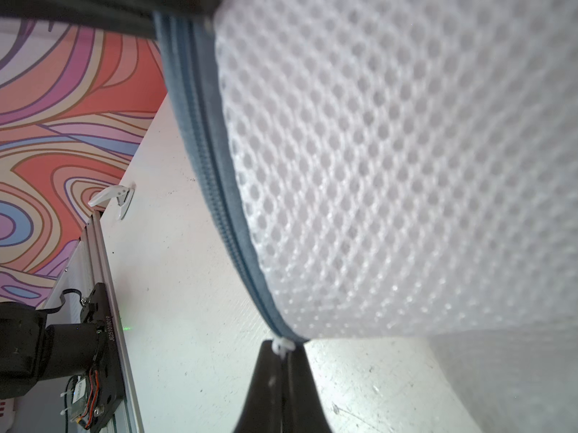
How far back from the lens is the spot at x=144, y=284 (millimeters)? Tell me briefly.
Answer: The spot at x=144, y=284 is at a depth of 343 millimeters.
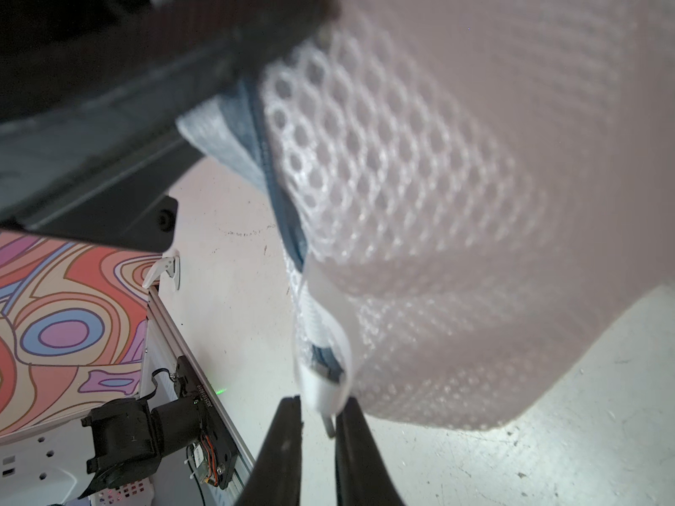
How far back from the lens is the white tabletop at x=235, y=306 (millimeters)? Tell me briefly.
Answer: The white tabletop at x=235, y=306 is at a depth of 372 millimeters.
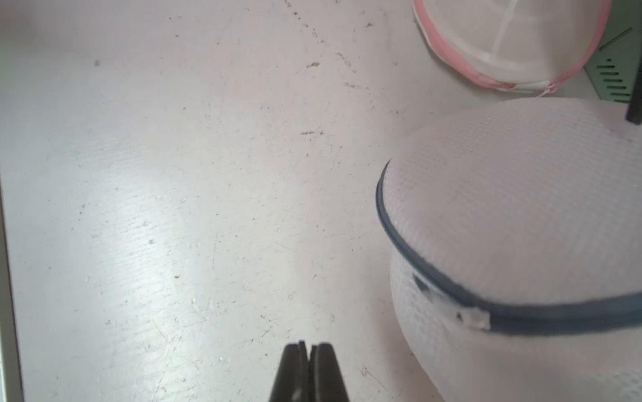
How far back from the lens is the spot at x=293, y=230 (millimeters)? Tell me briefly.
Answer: The spot at x=293, y=230 is at a depth of 217 millimeters.
